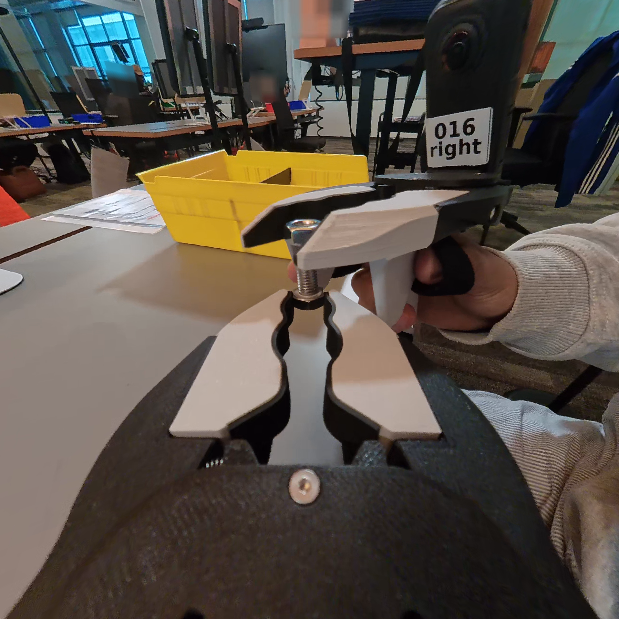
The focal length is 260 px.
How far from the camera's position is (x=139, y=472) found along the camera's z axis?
0.183 feet

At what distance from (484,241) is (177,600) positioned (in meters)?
2.35

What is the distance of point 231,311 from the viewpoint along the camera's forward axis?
288mm

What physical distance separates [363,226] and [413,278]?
0.06m

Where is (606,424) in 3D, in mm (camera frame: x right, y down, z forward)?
(290, 112, 254)

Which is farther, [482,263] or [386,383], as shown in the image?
[482,263]

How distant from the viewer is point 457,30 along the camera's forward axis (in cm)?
12.9

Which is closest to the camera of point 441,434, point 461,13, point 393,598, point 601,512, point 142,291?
point 393,598

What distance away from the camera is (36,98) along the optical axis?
403.3 cm

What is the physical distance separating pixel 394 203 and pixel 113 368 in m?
0.26

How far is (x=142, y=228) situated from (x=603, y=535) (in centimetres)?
64.4

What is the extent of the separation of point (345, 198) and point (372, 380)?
10.2cm

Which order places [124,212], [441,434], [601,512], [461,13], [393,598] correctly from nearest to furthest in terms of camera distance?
[393,598] → [441,434] → [461,13] → [601,512] → [124,212]

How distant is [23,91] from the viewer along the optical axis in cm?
421.1

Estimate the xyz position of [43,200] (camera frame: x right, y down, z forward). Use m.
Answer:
(-3.186, -1.311, 3.114)

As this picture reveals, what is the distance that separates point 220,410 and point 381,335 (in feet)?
0.19

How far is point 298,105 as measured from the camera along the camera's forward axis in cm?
377.6

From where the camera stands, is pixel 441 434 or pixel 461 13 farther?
pixel 461 13

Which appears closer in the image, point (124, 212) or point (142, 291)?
point (142, 291)

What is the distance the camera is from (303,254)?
3.46 inches

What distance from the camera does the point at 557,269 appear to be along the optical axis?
0.17m

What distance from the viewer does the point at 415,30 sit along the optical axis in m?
1.15

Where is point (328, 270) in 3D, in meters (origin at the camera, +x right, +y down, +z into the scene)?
(0.012, -0.024, 0.159)
